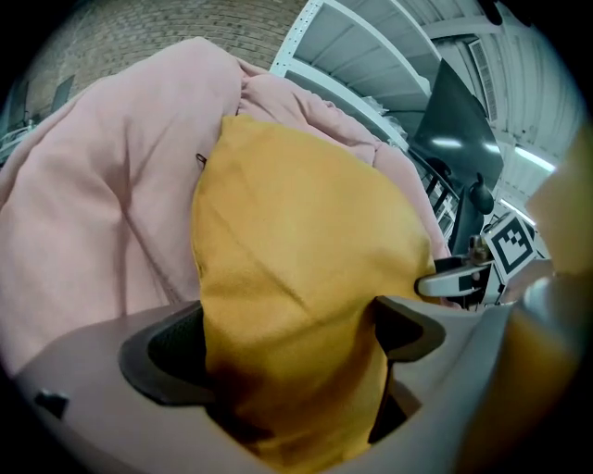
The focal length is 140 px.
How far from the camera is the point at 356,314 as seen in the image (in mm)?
93

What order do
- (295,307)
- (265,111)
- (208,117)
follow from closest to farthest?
(295,307) < (208,117) < (265,111)

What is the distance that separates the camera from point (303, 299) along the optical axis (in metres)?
0.08

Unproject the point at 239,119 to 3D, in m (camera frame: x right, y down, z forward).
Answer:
(-0.058, -0.120, 0.116)

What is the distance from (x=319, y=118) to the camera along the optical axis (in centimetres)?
21.5

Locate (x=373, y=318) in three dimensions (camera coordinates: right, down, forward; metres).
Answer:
(0.065, 0.070, 0.096)

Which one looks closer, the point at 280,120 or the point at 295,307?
the point at 295,307

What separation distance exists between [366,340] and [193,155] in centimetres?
21.7

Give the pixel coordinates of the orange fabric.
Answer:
(305, 231)

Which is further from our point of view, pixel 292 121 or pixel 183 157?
pixel 292 121

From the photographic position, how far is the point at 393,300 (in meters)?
0.08

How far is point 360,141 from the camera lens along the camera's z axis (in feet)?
0.91

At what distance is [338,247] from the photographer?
0.339ft

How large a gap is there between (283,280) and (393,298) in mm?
82

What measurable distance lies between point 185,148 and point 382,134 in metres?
0.81

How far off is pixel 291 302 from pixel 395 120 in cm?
90.5

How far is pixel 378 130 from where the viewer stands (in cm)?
51.3

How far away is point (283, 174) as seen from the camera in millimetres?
102
